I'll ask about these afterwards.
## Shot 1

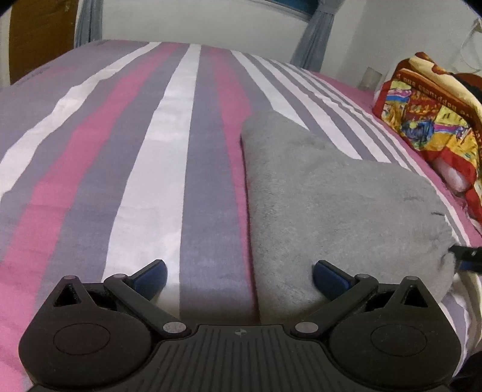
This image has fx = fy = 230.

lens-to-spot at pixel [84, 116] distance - 250mm
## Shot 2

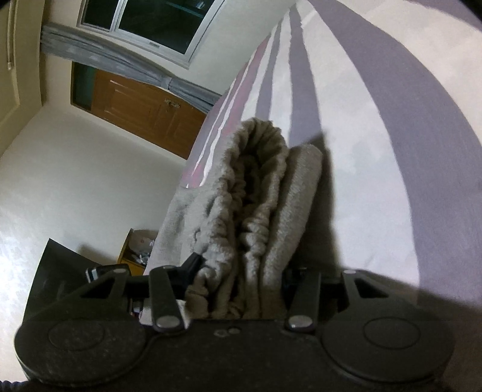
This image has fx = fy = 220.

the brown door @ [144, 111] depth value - 2251mm
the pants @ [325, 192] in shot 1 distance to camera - 195mm
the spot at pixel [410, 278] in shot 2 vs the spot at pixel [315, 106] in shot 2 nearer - the spot at pixel [410, 278] in shot 2
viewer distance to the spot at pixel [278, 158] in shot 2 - 137mm
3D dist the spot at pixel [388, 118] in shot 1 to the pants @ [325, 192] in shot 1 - 813mm
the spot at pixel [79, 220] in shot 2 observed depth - 1937mm
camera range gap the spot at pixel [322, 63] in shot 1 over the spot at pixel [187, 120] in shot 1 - 1321mm
